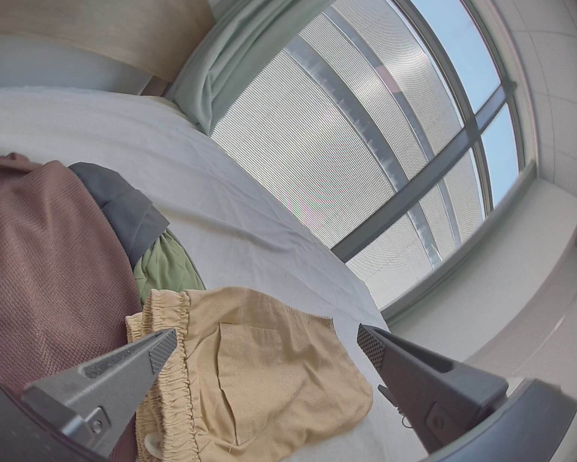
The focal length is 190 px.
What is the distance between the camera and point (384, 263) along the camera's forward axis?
1602mm

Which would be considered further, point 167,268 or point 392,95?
point 392,95

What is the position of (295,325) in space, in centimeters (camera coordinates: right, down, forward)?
(1.5, 16.5, 32.1)

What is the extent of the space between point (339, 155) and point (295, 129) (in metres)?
0.327

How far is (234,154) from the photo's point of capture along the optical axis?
41.73 inches

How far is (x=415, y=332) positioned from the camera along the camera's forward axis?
5.351ft

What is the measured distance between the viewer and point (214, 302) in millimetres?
171

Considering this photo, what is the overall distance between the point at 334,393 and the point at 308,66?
53.42 inches

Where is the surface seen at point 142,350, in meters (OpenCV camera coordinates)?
(-0.055, 0.047, 0.054)

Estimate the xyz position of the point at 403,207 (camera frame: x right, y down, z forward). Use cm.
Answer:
(86.4, -17.2, 134.8)

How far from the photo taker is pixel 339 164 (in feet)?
4.041

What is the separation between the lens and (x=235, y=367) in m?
0.179

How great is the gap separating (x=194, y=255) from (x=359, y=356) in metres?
0.552

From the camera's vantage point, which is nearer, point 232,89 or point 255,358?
point 255,358

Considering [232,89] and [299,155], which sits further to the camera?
[299,155]

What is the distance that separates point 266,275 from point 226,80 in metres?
0.921

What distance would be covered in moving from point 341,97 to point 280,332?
4.104 feet

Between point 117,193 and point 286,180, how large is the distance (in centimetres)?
109.7

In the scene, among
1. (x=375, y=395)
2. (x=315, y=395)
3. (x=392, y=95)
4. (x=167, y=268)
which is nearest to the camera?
(x=167, y=268)

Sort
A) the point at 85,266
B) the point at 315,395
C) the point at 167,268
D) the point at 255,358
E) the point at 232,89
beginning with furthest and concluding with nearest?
the point at 232,89
the point at 315,395
the point at 255,358
the point at 167,268
the point at 85,266

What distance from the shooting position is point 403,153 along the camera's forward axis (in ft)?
4.201

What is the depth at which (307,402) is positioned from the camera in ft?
0.730

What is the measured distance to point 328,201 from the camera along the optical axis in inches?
53.39
